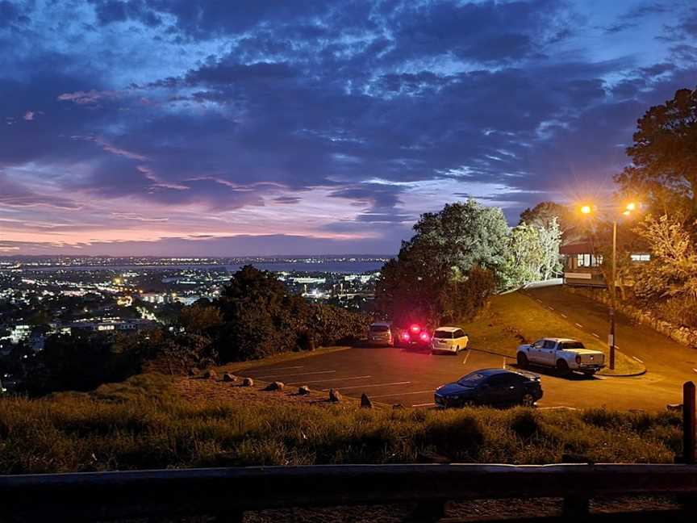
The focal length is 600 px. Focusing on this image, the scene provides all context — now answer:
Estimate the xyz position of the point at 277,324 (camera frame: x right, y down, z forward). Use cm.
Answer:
(-469, 410, 3931)

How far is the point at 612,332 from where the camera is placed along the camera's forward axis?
30.8 meters

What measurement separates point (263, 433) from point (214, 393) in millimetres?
15779

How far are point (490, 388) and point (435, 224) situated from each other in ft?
123

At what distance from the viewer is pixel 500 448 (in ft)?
27.8

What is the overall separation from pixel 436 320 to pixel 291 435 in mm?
39512

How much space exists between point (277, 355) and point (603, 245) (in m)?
32.6

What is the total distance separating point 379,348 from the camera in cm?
3847

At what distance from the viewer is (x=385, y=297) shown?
2340 inches

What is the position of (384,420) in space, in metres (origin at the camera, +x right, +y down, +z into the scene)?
(0.60, 2.68, 10.07)

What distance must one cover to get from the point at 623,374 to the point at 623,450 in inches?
889

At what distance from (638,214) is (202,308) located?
35.5 meters

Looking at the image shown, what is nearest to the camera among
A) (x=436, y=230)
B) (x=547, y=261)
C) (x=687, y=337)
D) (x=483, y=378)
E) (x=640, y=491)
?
(x=640, y=491)

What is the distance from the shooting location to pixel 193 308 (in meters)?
37.5

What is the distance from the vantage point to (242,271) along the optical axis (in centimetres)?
4219

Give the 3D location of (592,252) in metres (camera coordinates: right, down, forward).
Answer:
(25.75, -0.98, 63.19)

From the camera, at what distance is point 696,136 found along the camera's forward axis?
4431 cm

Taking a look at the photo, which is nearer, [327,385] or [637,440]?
[637,440]

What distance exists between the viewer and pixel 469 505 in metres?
6.04

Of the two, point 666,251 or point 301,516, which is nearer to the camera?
point 301,516

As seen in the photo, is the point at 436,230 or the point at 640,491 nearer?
the point at 640,491

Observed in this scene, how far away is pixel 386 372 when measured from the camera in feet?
94.9

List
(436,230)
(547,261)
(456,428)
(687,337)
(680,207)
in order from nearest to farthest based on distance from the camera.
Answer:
(456,428) → (687,337) → (680,207) → (436,230) → (547,261)
